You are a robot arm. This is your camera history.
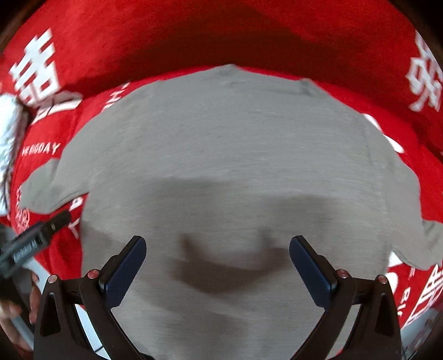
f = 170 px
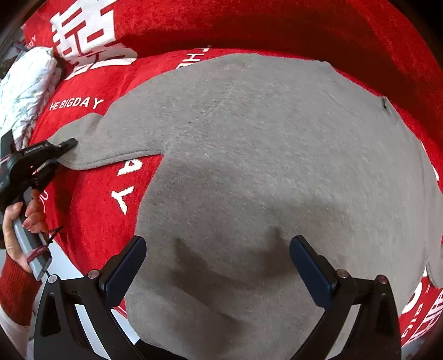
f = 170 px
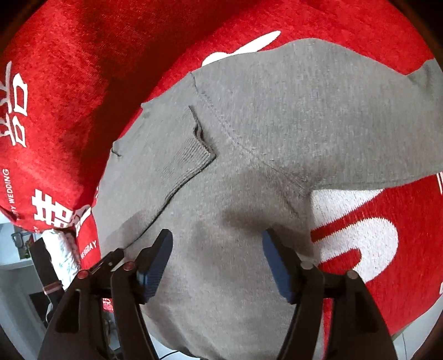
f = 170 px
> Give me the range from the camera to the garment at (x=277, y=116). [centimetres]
12.6 centimeters.
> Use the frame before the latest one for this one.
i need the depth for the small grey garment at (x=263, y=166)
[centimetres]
14.2 centimeters.
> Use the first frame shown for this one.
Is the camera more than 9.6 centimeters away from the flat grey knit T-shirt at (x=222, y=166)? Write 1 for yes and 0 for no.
1
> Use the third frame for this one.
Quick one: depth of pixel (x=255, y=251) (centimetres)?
13.6 centimeters.
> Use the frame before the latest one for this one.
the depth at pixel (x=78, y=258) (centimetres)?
16.8 centimeters.
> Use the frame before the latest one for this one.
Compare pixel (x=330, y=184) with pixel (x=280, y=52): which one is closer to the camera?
Pixel (x=330, y=184).
